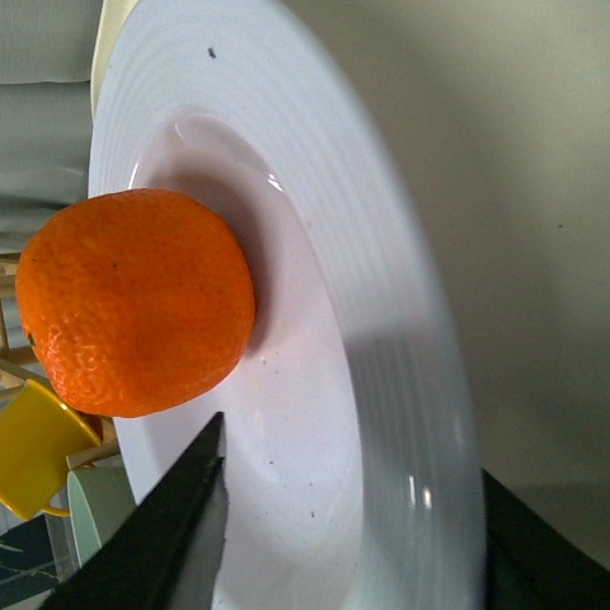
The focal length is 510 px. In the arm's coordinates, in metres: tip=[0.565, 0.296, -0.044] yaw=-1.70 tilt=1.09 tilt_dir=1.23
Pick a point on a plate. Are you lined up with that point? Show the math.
Plate: at (228, 108)
Where the gripper would land if lowered vertically: (303, 424)
Gap right in the image ≈ -0.038 m
Gap up in the image ≈ 0.060 m
Image right, in the arm's axes = (cos(yaw), sin(yaw)) = (cos(-1.70), sin(-1.70)) = (-0.129, -0.992)
Image up, in the arm's axes = (-sin(yaw), cos(yaw)) = (0.992, -0.129)
Move = gap right × image right + gap up × image up = -0.038 × (-0.129, -0.992) + 0.060 × (0.992, -0.129) = (0.064, 0.030) m
New position = tip + move = (0.565, 0.296) + (0.064, 0.030) = (0.629, 0.326) m
Length of the move = √(0.064² + 0.030²) = 0.071 m
Lined up (within 0.02 m)? 0.071 ≥ 0.02, so no
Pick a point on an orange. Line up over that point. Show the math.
Orange: at (134, 289)
Where the gripper would land if lowered vertically: (303, 424)
Gap right in the image ≈ -0.055 m
Gap up in the image ≈ 0.015 m
Image right, in the arm's axes = (cos(yaw), sin(yaw)) = (cos(-1.70), sin(-1.70)) = (-0.129, -0.992)
Image up, in the arm's axes = (-sin(yaw), cos(yaw)) = (0.992, -0.129)
Move = gap right × image right + gap up × image up = -0.055 × (-0.129, -0.992) + 0.015 × (0.992, -0.129) = (0.022, 0.053) m
New position = tip + move = (0.565, 0.296) + (0.022, 0.053) = (0.587, 0.349) m
Length of the move = √(0.022² + 0.053²) = 0.057 m
Lined up before moving (within 0.02 m)? 0.057 ≥ 0.02, so no
